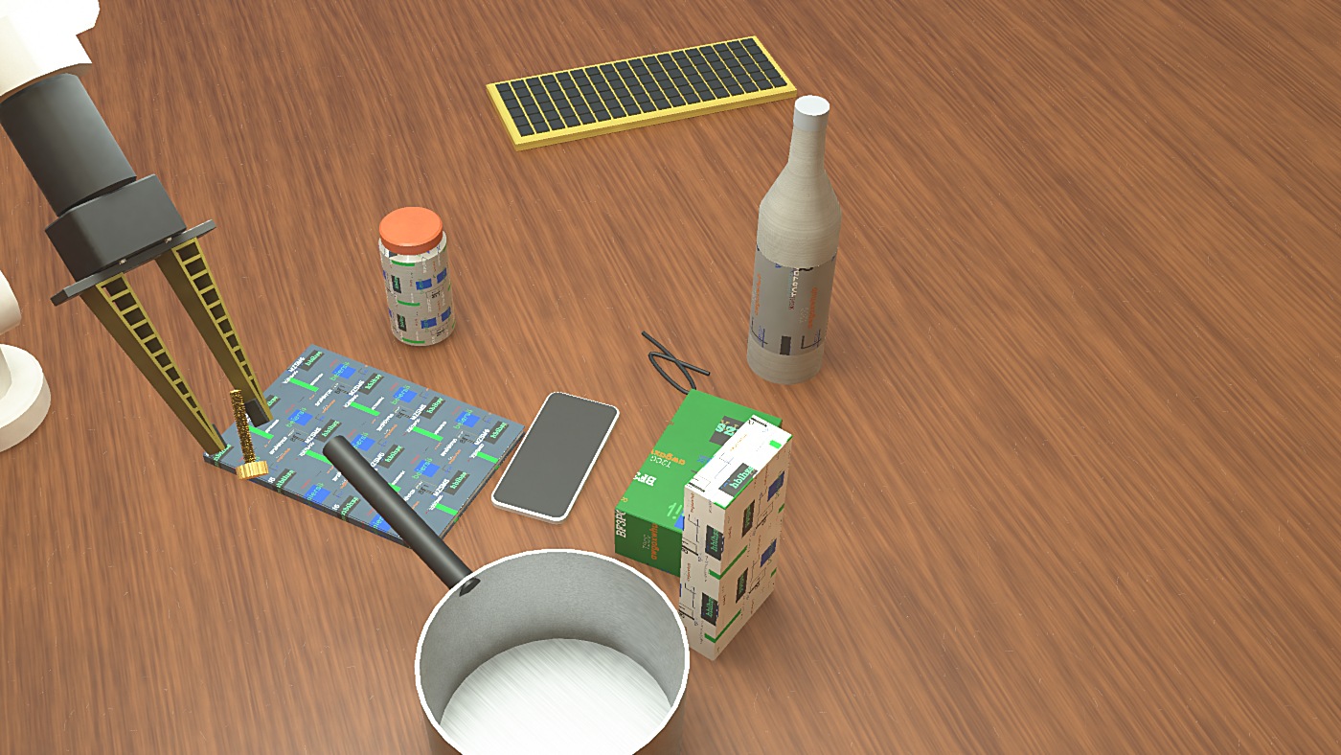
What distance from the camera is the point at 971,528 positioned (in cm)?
130.9

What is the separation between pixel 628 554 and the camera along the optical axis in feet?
4.167

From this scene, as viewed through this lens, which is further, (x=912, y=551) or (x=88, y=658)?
(x=912, y=551)

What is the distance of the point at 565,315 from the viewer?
1.498 meters

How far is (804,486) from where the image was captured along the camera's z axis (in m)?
1.340

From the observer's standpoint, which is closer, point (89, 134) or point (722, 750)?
point (89, 134)

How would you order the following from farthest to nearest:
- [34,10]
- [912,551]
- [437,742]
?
[912,551]
[437,742]
[34,10]

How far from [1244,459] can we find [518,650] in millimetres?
708

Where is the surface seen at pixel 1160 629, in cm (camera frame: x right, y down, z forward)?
(41.6, 21.4, 123.5)

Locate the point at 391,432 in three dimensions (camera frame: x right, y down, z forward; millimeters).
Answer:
(-261, 52, 1361)

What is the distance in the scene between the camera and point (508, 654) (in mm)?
1195

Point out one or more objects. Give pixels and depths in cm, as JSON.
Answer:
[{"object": "bolt", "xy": [245, 441], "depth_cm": 91.2}, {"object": "box", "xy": [732, 535], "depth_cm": 110.1}]

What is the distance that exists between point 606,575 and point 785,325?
352mm

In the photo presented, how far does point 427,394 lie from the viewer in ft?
4.587

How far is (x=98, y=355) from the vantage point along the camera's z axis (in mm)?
1439

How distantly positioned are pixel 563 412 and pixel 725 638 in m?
0.300

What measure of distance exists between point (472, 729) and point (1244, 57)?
1356mm

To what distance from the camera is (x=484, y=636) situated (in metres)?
1.168
